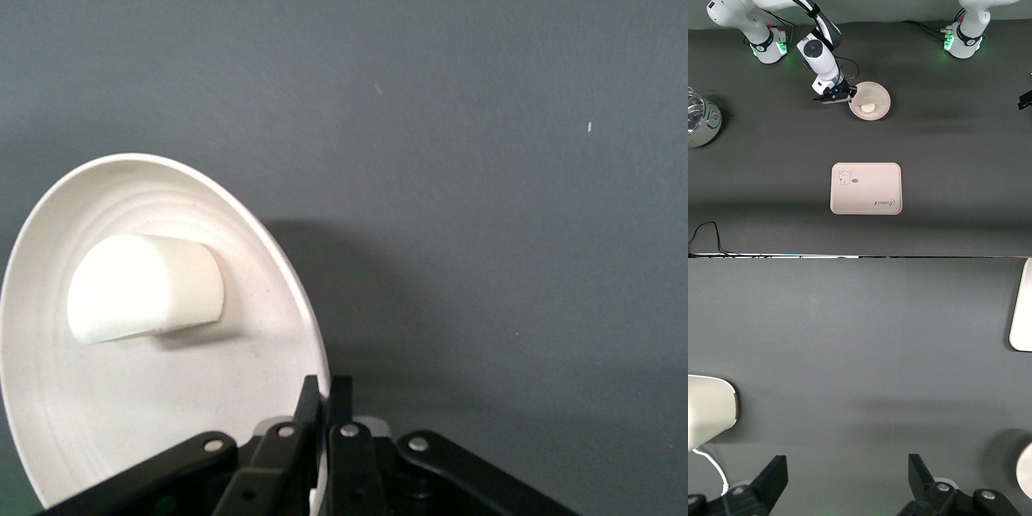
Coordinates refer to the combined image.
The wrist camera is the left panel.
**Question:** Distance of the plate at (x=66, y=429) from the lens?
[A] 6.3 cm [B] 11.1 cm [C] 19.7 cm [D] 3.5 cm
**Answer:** C

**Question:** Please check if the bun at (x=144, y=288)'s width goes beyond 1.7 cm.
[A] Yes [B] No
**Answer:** A

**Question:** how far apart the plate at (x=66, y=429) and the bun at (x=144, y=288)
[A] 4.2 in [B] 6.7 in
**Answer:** A

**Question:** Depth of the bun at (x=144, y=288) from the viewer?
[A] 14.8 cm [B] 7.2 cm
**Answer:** A

